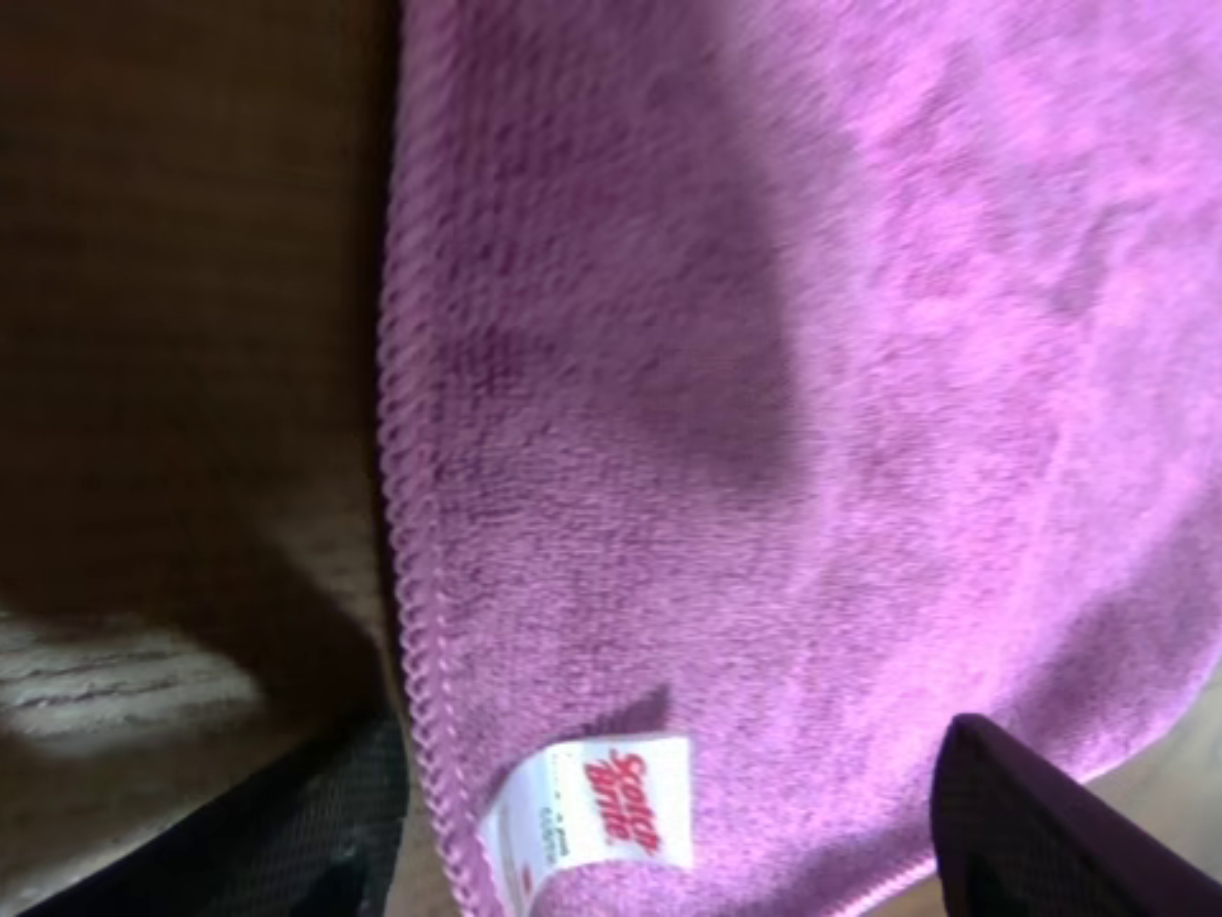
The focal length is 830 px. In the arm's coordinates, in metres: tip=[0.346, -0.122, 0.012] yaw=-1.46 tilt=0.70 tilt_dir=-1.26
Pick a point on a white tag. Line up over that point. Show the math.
White tag: pixel (591, 806)
Going straight down, the gripper lands at: (565, 679)
Offset right in the picture ≈ 0.002 m
Offset up in the picture ≈ -0.020 m
Picture right, in the arm's axes = (cos(yaw), sin(yaw)) = (cos(-1.46), sin(-1.46)) = (0.111, -0.994)
Picture up, in the arm's axes = (-sin(yaw), cos(yaw)) = (0.994, 0.111)
Move = offset right × picture right + offset up × picture up = 0.002 × (0.111, -0.994) + (-0.020) × (0.994, 0.111) = (-0.020, -0.004) m
New position = tip + move = (0.346, -0.122) + (-0.020, -0.004) = (0.326, -0.126) m
Length of the move = √((-0.020)² + (-0.004)²) = 0.02040 m
Lined up before moving (within 0.02 m)? 0.02040 ≥ 0.02, so no
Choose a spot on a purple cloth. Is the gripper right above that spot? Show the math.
Purple cloth: pixel (874, 278)
Going straight down, the gripper lands at: (565, 679)
Offset right in the picture ≈ 0.054 m
Offset up in the picture ≈ 0.048 m
Picture right, in the arm's axes = (cos(yaw), sin(yaw)) = (cos(-1.46), sin(-1.46)) = (0.111, -0.994)
Picture up, in the arm's axes = (-sin(yaw), cos(yaw)) = (0.994, 0.111)
Move = offset right × picture right + offset up × picture up = 0.054 × (0.111, -0.994) + 0.048 × (0.994, 0.111) = (0.054, -0.048) m
New position = tip + move = (0.346, -0.122) + (0.054, -0.048) = (0.400, -0.170) m
Length of the move = √(0.054² + (-0.048)²) = 0.072 m
Lined up (within 0.02 m)? 0.072 ≥ 0.02, so no
